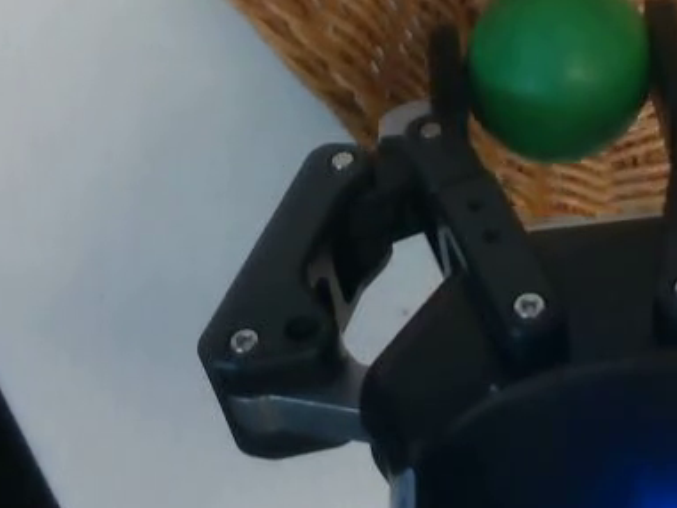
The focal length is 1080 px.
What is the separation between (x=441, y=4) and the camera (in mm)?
311

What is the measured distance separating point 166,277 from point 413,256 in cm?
10.0

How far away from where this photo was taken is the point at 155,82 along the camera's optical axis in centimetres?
37.4

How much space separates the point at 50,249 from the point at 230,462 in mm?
133

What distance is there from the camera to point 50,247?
43.2 cm

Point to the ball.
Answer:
[558,61]

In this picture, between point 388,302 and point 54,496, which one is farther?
point 54,496

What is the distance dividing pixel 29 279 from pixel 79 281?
0.020 m

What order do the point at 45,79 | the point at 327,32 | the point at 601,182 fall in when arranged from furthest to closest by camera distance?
the point at 45,79 > the point at 601,182 > the point at 327,32

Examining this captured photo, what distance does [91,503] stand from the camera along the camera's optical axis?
21.08 inches

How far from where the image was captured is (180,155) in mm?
393

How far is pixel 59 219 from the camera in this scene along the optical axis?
422 mm

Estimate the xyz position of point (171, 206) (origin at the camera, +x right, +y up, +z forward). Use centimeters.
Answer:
(-6.2, 1.8, 40.9)

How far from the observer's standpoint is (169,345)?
0.457 meters

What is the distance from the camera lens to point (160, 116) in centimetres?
38.3

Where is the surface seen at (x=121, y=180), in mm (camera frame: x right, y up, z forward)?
(-79, 27, 404)

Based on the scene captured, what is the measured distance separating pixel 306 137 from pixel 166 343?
0.410ft

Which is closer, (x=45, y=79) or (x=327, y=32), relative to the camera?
(x=327, y=32)
